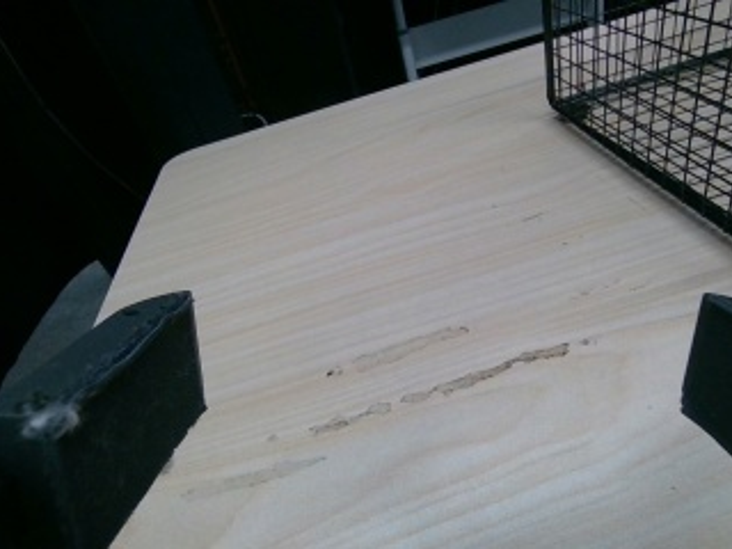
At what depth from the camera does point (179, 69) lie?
137.9cm

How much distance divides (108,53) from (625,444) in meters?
1.481

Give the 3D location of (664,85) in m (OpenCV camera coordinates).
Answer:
(0.192, -0.122, 0.306)

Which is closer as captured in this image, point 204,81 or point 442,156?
point 442,156

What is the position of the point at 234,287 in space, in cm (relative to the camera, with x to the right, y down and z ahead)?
(-6.9, 0.7, 26.7)

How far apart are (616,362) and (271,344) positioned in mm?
140

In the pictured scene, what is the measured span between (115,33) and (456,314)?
1397mm

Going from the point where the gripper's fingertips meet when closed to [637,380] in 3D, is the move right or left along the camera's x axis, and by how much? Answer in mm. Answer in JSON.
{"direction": "right", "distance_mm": 71}

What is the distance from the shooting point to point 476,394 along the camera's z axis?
16.9cm

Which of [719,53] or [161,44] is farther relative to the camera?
[161,44]

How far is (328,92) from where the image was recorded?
183.0 centimetres

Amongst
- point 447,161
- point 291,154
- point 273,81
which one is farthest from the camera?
point 273,81

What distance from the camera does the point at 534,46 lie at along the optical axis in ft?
1.432

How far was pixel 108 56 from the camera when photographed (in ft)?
4.226

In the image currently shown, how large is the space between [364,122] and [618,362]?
295mm

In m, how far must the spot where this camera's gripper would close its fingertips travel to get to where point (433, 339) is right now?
0.085

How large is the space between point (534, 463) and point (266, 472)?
8.8 centimetres

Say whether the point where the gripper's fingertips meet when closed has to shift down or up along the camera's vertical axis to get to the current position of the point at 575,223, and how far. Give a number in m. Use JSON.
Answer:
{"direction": "up", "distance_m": 0.032}

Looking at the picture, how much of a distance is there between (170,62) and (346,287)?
4.467ft

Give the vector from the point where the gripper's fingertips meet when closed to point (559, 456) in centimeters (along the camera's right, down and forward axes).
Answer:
(4.0, 4.6, 3.1)

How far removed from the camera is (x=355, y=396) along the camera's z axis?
0.184 m

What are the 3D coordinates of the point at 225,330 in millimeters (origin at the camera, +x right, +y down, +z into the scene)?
(-66, 26, 239)

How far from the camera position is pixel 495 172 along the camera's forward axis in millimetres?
283

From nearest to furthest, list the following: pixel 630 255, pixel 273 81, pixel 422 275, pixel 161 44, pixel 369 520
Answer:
1. pixel 369 520
2. pixel 630 255
3. pixel 422 275
4. pixel 161 44
5. pixel 273 81

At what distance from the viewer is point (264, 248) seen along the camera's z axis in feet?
0.950

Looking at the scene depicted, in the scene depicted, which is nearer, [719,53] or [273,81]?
[719,53]

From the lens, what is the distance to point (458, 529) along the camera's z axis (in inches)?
5.36
